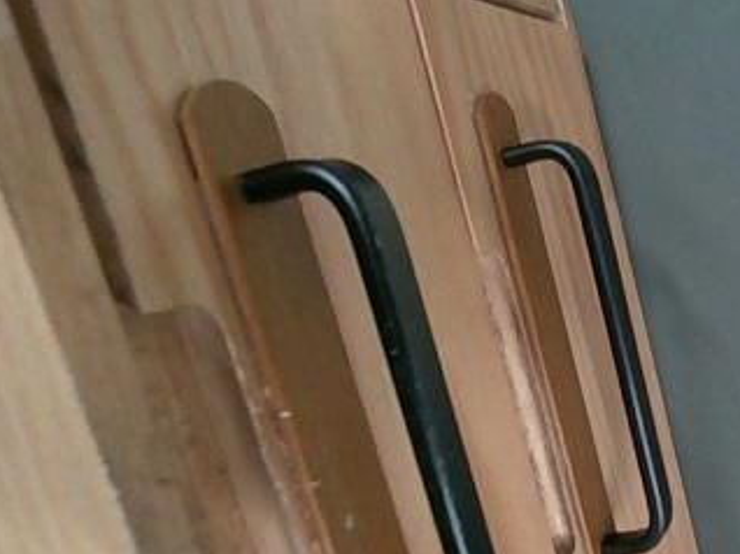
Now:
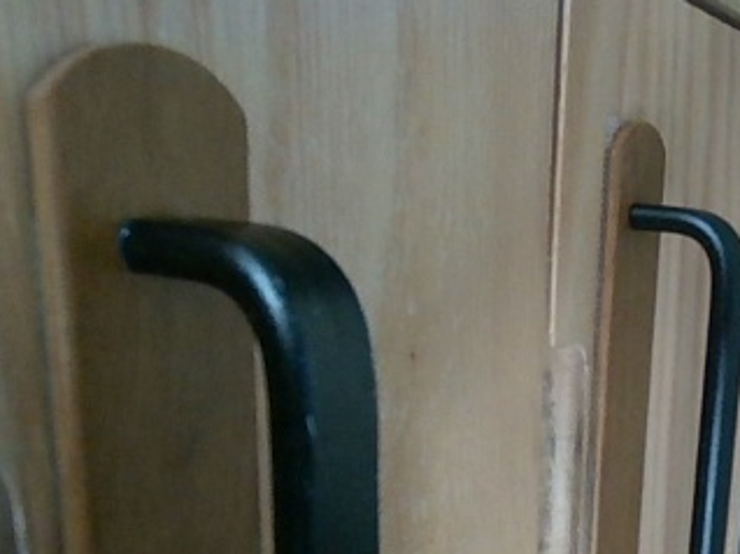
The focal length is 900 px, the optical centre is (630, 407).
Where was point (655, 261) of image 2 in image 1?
[530, 189]
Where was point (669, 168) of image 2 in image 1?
[518, 120]
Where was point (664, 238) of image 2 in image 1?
[530, 170]
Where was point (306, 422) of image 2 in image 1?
[374, 241]
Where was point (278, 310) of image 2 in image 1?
[346, 194]
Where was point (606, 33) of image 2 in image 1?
[447, 36]
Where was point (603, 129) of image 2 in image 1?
[466, 102]
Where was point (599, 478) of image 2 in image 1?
[539, 348]
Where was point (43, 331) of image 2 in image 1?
[216, 242]
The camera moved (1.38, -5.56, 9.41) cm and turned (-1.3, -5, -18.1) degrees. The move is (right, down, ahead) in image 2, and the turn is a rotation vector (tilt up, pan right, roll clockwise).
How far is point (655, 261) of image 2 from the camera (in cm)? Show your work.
In image 1: (530, 189)
Lens distortion: small
With the camera's turn undone = (530, 189) rotated by (1.3, 5, 18.1) degrees = (683, 160)
Disparity in y = 160 - 261 = -101 px
Pixels from centre = 160 - 407 = -247 px
Depth = (focal length · move down - pixels from centre · move ahead) / disparity = (900 · (-5.56) - (-247) · 9.41) / (-101) = (-5004 - (-2324.27)) / (-101) = -2679.73 / (-101) = 26.5 cm
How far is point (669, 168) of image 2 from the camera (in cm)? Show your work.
In image 1: (518, 120)
Lens distortion: small
With the camera's turn undone = (518, 120) rotated by (1.3, 5, 18.1) degrees = (693, 90)
Disparity in y = 90 - 168 = -78 px
Pixels from centre = 90 - 407 = -317 px
Depth = (focal length · move down - pixels from centre · move ahead) / disparity = (900 · (-5.56) - (-317) · 9.41) / (-78) = (-5004 - (-2982.97)) / (-78) = -2021.03 / (-78) = 25.9 cm
